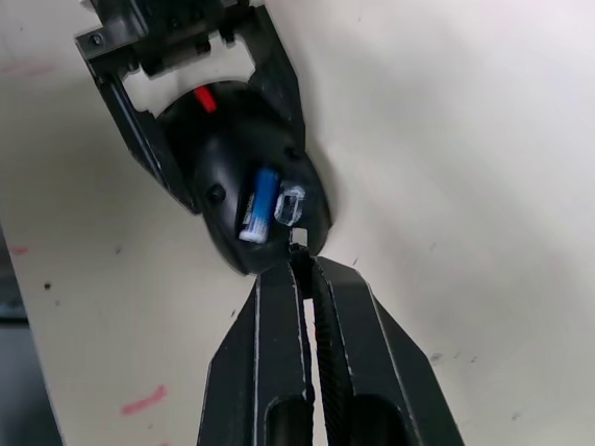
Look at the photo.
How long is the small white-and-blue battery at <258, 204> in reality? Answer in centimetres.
3.4
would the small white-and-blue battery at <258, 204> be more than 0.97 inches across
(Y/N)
N.
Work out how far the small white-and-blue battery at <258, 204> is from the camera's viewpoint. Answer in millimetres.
181
